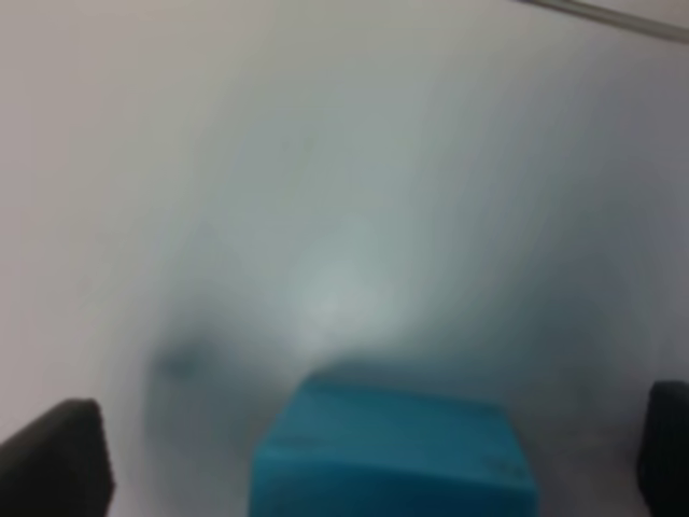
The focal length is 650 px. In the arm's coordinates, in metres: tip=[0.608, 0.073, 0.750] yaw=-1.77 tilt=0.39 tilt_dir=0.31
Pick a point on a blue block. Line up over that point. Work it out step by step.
Blue block: at (394, 452)
Where the gripper would land: (367, 429)
Gap right in the image ~ 0.006 m
Gap up in the image ~ -0.001 m
Image right, in the arm's axes = (cos(yaw), sin(yaw)) = (cos(-1.77), sin(-1.77)) = (-0.198, -0.980)
Image up, in the arm's axes = (-sin(yaw), cos(yaw)) = (0.980, -0.198)
Move = gap right * image right + gap up * image up = 0.006 * (-0.198, -0.980) + (-0.001) * (0.980, -0.198) = (-0.002, -0.006) m
Target = tip + move = (0.608, 0.073) + (-0.002, -0.006) = (0.606, 0.067) m
Distance to move = sqrt((-0.002)**2 + (-0.006)**2) = 0.006 m
Lined up before the move (within 0.02 m)? 0.006 < 0.02, so yes
